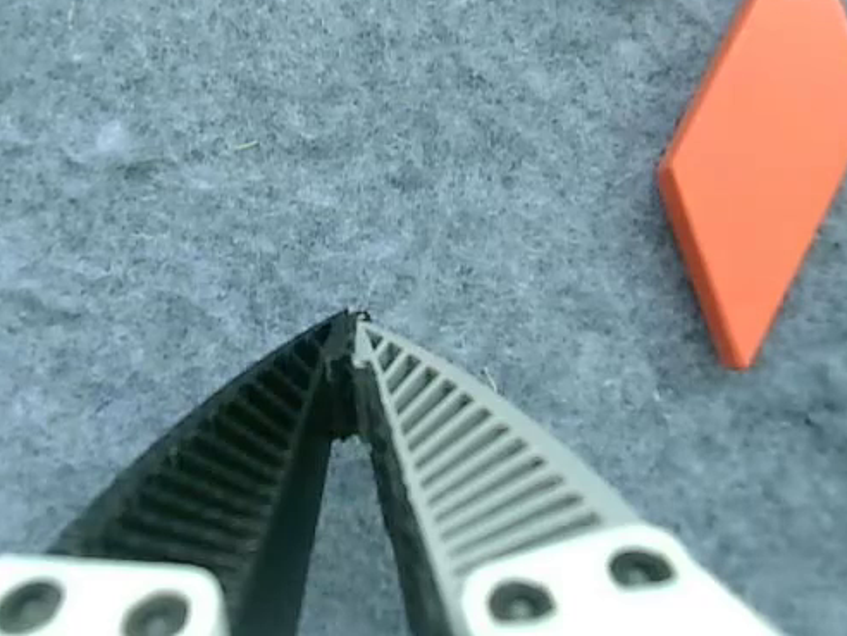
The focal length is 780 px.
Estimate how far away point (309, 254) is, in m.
0.136
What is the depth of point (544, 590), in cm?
7.0
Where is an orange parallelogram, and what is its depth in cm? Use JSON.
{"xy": [773, 137], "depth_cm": 12.4}
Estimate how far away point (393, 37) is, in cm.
13.8
